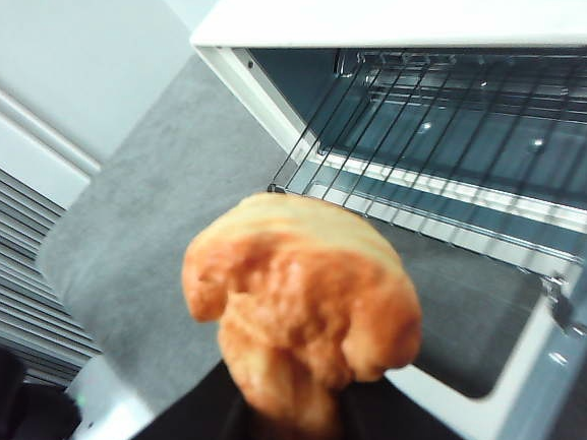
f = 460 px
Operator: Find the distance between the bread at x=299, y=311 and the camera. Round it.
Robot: Roughly 8 centimetres
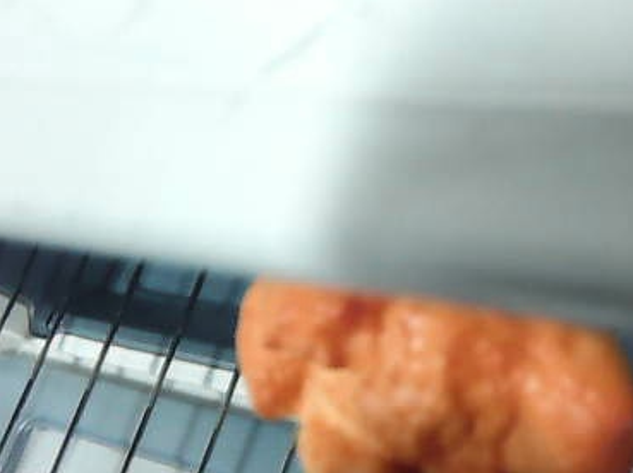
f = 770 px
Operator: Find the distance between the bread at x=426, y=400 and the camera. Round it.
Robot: Roughly 7 centimetres
